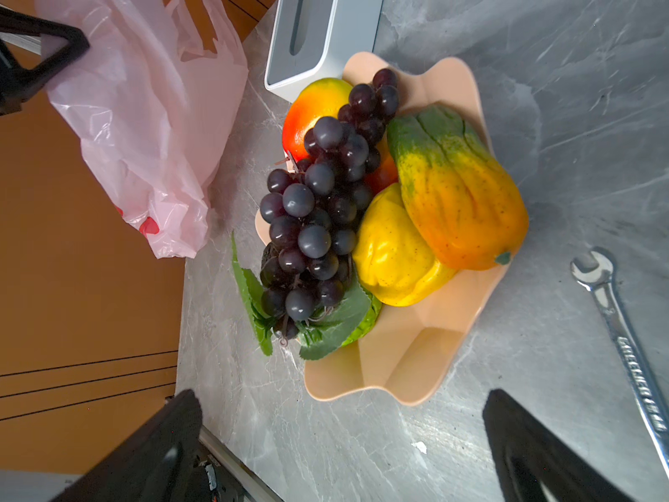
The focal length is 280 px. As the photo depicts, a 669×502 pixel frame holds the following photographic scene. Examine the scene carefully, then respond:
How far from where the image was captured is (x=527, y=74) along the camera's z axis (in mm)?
193

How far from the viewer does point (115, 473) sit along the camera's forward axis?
0.218 ft

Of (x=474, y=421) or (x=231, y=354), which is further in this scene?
(x=231, y=354)

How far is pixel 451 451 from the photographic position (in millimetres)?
211

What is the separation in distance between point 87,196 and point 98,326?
0.27 meters

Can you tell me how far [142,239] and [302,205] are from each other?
706 mm

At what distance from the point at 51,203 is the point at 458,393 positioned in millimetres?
806

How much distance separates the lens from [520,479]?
0.08 m

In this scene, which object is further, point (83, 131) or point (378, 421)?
point (83, 131)

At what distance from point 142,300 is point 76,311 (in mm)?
115

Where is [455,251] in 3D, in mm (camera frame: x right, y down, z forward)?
(52, 0, 118)

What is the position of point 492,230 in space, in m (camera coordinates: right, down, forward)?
(0.063, -0.008, 0.110)

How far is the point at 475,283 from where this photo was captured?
0.16 m

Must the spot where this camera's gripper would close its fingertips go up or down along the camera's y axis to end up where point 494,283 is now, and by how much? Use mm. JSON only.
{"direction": "up", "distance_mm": 33}

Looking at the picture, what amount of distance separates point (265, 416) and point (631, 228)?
0.42 m

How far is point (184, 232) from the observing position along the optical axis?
505 millimetres

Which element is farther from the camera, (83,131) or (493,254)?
(83,131)

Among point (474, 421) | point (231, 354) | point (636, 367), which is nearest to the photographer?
point (636, 367)

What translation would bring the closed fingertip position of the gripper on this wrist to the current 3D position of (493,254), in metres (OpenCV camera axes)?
(0.060, -0.047, 0.015)

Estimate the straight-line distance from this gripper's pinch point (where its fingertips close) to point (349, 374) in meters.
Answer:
0.14

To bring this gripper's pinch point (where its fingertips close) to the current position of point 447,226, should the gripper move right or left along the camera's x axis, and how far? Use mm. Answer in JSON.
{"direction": "right", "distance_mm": 44}

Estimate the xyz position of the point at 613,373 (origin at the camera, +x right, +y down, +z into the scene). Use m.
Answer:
(0.155, 0.064, 0.150)

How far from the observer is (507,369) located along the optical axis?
18.8cm

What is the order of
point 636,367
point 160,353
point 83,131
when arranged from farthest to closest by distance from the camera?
1. point 160,353
2. point 83,131
3. point 636,367

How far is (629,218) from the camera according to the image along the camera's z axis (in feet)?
0.49

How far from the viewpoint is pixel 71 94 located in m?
0.31

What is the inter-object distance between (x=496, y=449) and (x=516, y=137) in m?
0.19
